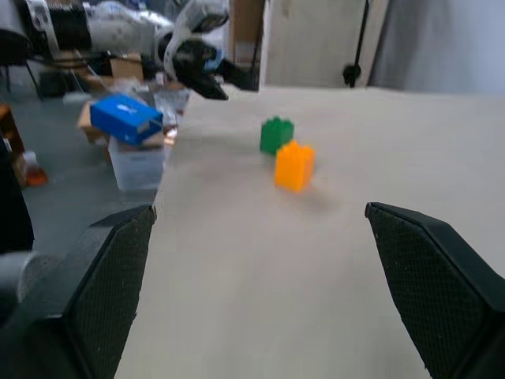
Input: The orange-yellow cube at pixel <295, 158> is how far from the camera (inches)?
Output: 13in
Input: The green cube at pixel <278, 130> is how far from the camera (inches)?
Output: 15in
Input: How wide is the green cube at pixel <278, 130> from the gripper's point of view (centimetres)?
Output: 4cm
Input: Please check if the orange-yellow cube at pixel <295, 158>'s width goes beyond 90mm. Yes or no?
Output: no
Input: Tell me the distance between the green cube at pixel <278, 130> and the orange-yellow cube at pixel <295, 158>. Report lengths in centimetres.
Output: 8cm
